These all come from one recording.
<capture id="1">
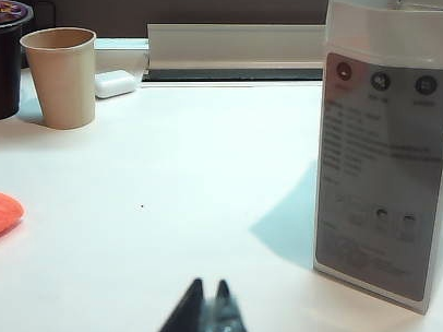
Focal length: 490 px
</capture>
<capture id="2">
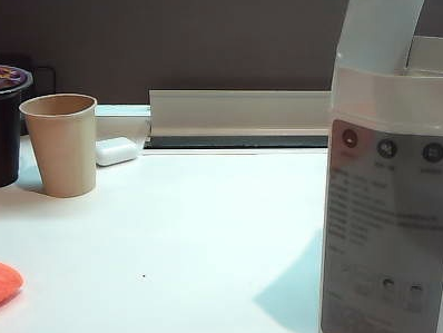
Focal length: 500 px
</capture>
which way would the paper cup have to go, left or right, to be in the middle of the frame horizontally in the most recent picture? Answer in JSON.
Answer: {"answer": "right"}
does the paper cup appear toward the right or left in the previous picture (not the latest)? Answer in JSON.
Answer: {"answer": "left"}
